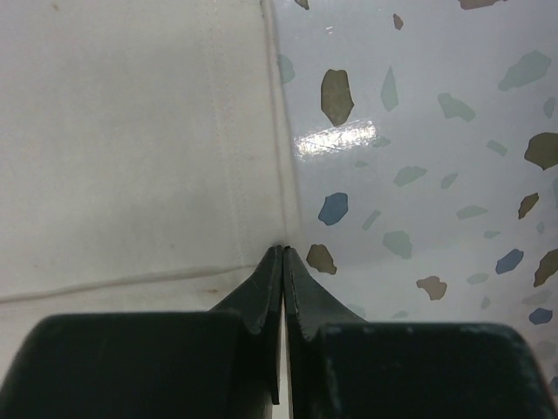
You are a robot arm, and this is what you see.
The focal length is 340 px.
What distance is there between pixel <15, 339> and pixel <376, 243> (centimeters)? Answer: 17.3 cm
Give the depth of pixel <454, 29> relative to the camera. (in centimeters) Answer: 12.2 cm
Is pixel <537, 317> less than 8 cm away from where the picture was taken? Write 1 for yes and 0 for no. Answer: 0
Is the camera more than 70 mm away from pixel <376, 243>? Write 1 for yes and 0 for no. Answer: 1
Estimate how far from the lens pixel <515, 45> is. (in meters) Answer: 0.127 m
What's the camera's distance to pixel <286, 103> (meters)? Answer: 0.126 m
